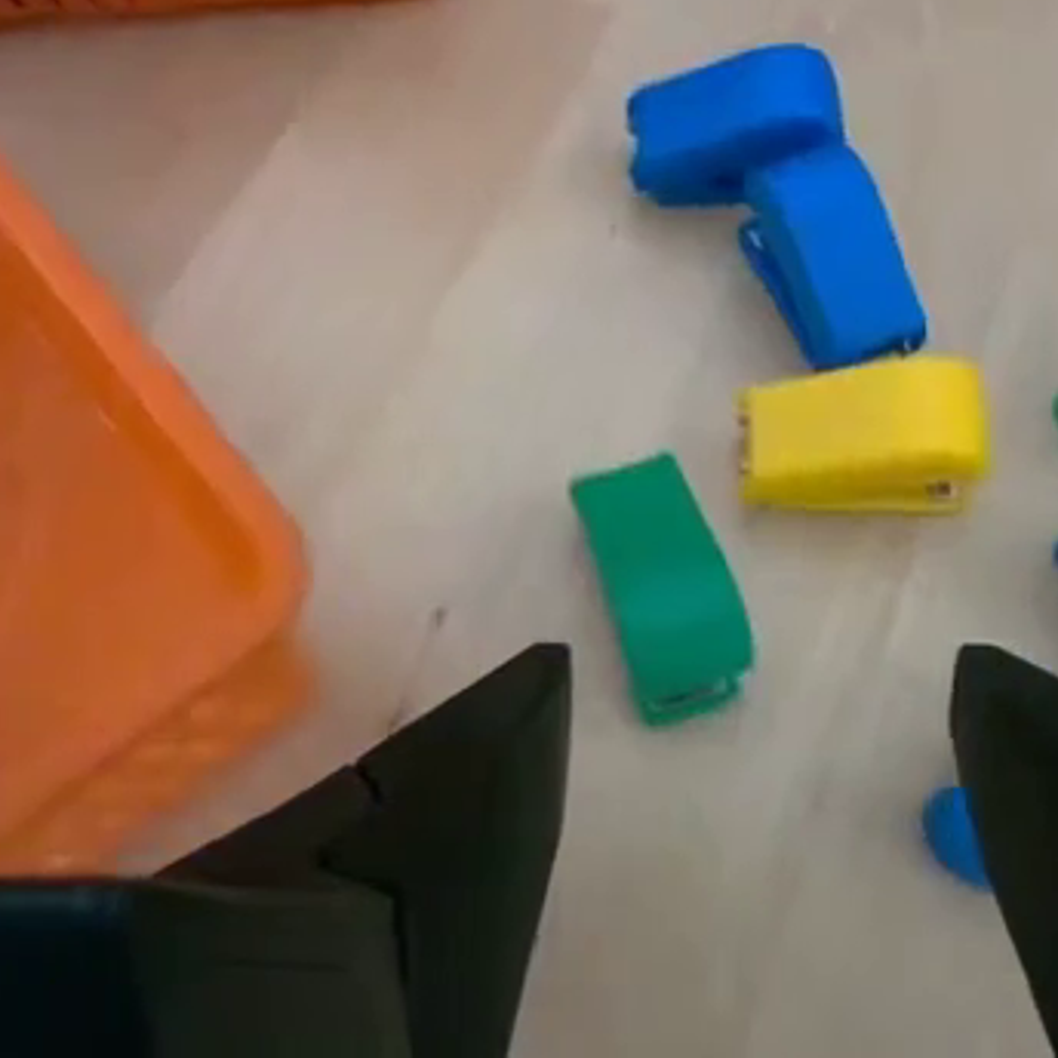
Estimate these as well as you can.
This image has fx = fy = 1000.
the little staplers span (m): 0.038
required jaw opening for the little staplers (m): 0.025
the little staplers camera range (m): 0.155
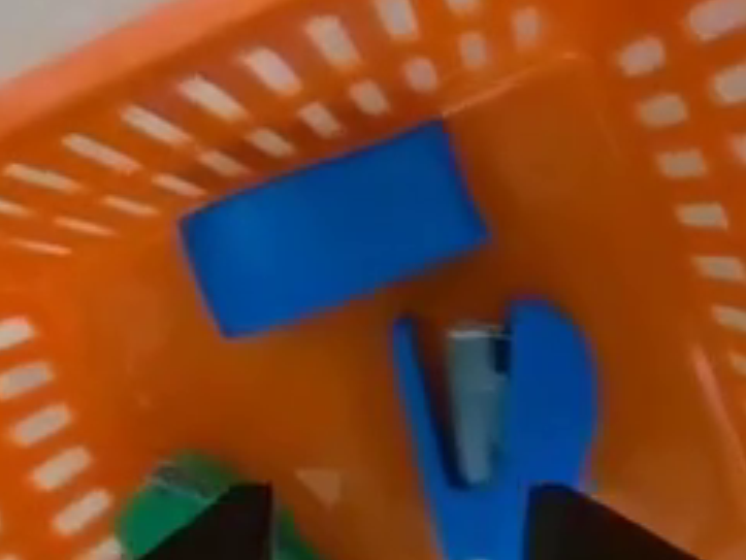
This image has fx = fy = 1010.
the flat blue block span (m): 0.036
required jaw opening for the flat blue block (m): 0.018
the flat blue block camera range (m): 0.124
